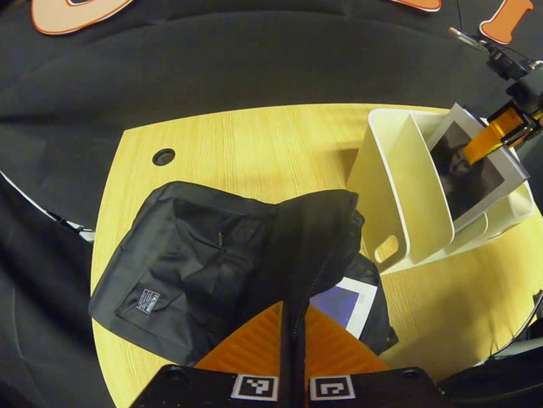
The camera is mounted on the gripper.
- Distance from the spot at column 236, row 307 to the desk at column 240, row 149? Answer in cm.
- 38.0 centimeters or so.
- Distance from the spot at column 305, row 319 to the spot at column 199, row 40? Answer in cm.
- 52.2 centimeters or so.
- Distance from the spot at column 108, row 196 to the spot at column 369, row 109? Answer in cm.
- 72.3 centimeters or so.
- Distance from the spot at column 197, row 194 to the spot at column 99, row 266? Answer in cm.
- 29.5 centimeters or so.
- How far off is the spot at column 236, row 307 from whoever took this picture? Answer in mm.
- It's roughly 334 millimeters from the lens.
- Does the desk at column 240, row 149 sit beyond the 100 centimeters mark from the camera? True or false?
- false
